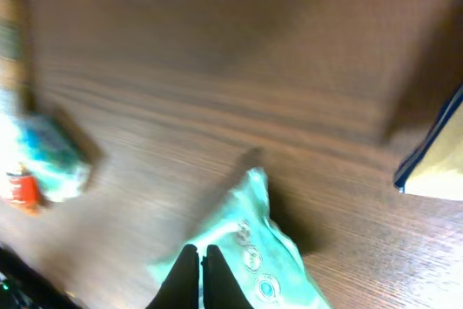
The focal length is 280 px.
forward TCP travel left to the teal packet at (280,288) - 2.8cm
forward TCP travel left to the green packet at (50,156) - 15.5cm
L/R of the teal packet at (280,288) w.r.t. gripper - right
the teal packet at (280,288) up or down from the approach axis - down
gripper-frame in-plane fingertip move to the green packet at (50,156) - 13.4cm to the left / 3.3cm down
